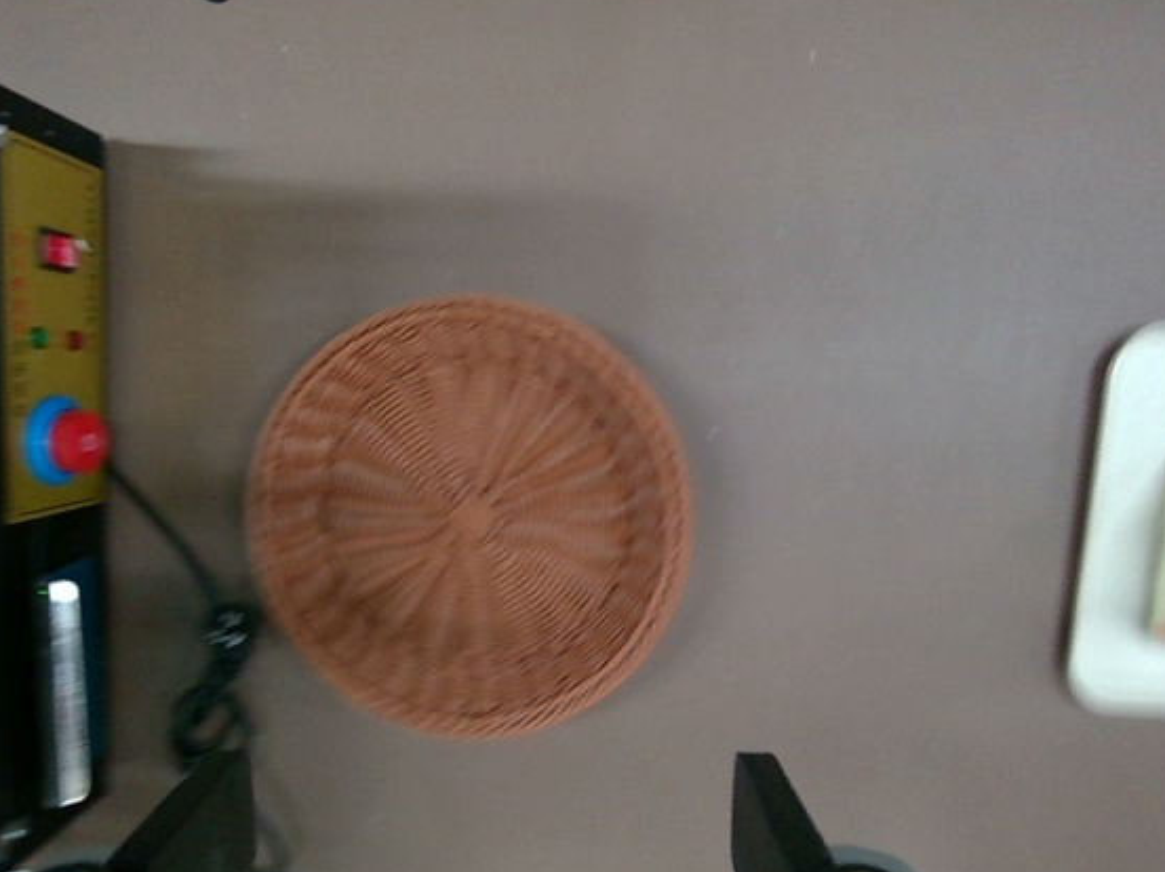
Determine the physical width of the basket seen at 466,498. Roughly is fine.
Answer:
around 29 centimeters
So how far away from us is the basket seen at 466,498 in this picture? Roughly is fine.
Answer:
around 57 centimeters
